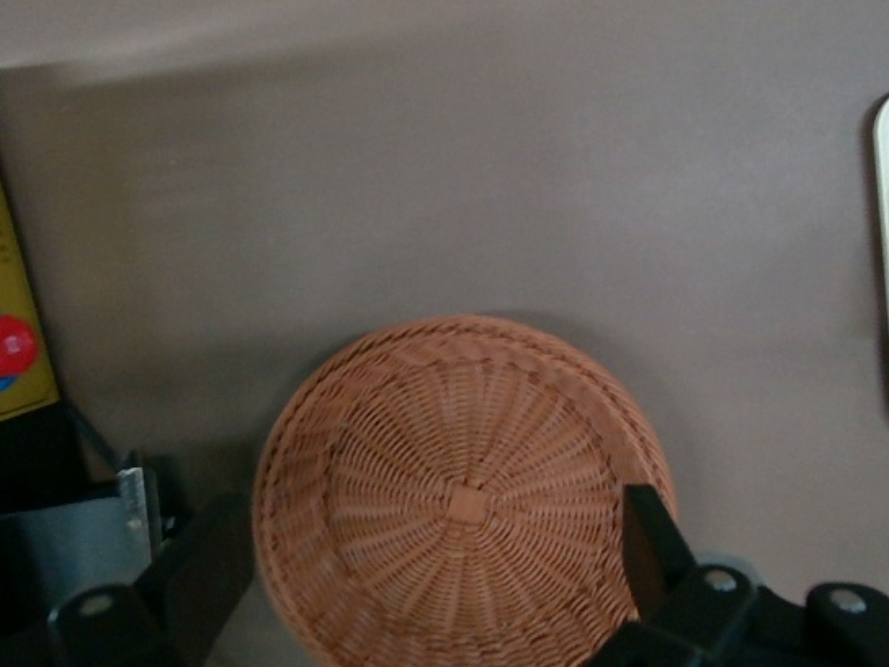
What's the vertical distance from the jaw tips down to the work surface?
about 31.3 cm

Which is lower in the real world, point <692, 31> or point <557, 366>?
point <692, 31>

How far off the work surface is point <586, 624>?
about 3.3 cm

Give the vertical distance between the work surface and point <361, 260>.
about 0.0 cm

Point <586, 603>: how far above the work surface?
about 2.7 cm

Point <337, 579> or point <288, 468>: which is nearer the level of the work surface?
point <337, 579>

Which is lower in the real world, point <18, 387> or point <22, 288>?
point <22, 288>

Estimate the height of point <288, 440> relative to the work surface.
about 5.0 cm

